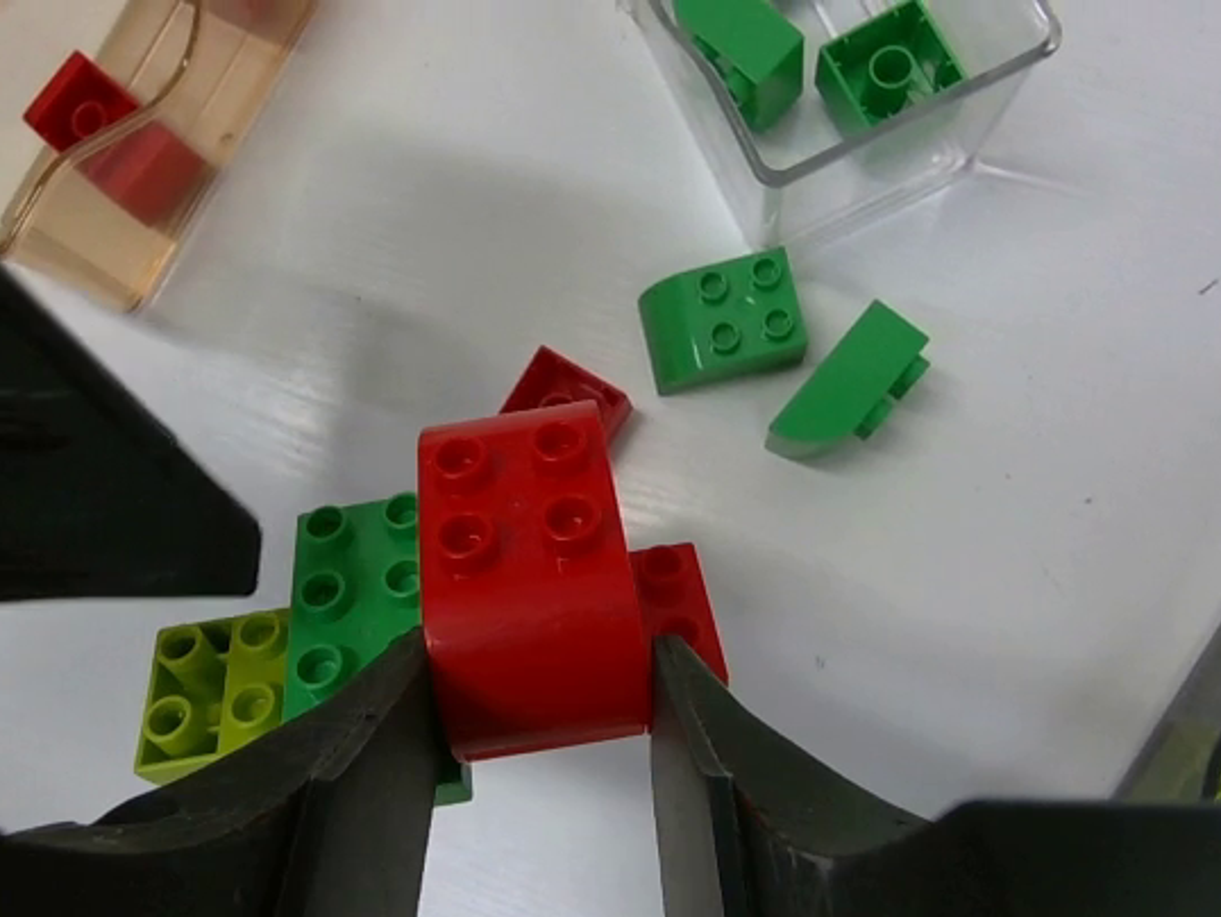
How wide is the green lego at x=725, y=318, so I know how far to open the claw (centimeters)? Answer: 4.7
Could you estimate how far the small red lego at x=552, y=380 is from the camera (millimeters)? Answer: 278
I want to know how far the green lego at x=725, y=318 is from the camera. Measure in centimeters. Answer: 26.8
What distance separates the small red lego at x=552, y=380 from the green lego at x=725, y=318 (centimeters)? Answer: 5.6
